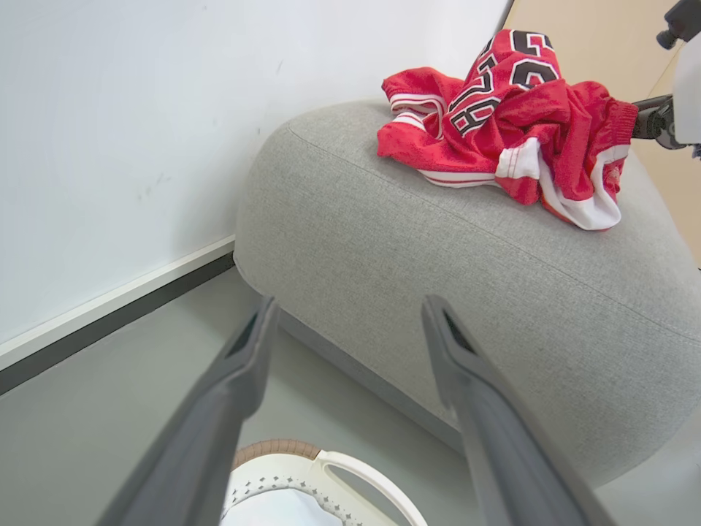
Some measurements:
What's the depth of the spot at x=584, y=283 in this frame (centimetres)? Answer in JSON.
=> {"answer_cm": 32.7}
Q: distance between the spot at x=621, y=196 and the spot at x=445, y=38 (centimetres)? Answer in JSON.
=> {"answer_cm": 80.8}
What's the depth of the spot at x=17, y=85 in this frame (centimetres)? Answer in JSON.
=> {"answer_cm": 29.2}
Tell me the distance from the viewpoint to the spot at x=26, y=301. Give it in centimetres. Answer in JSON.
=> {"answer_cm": 38.3}
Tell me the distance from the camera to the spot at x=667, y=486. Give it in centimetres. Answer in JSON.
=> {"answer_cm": 55.3}
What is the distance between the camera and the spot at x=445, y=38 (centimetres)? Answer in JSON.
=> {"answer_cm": 101.8}
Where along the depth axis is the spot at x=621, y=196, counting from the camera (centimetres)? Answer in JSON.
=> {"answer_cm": 42.9}
